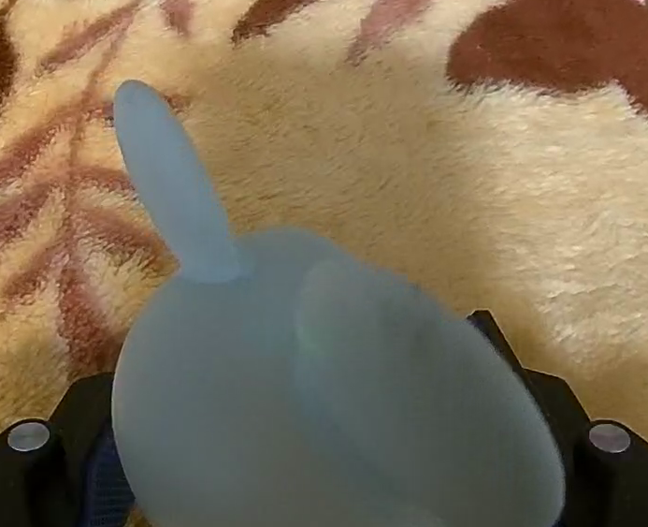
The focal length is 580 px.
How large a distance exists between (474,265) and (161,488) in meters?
0.089

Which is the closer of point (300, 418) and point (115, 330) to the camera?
point (300, 418)

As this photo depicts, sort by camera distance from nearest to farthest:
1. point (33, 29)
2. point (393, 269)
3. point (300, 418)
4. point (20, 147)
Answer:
point (300, 418) < point (393, 269) < point (20, 147) < point (33, 29)

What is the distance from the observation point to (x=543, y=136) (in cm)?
16.0

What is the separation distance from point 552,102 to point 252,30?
0.330 feet

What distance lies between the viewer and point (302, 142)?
0.518ft

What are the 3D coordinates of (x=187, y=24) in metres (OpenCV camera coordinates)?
(-0.047, -0.080, 0.179)

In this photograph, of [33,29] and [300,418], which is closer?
[300,418]

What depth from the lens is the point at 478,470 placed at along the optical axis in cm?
7.1

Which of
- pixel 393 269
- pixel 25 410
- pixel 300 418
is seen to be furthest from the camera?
pixel 393 269

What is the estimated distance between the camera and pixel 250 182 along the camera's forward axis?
15.1 centimetres

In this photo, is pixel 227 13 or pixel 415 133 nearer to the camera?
pixel 415 133

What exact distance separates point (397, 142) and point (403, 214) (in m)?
0.025

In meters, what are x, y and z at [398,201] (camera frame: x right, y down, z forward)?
(0.019, -0.016, 0.147)

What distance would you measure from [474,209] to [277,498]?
9.6 cm

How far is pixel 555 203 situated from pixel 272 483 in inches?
4.33

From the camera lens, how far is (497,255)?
13.8cm

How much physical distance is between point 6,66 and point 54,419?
0.140 metres

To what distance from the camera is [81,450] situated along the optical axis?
0.259 ft

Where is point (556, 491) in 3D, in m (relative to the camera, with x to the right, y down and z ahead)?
(0.032, 0.032, 0.071)

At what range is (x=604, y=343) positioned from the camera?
118mm

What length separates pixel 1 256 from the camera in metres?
0.136

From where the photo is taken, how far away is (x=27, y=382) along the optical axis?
0.373 ft
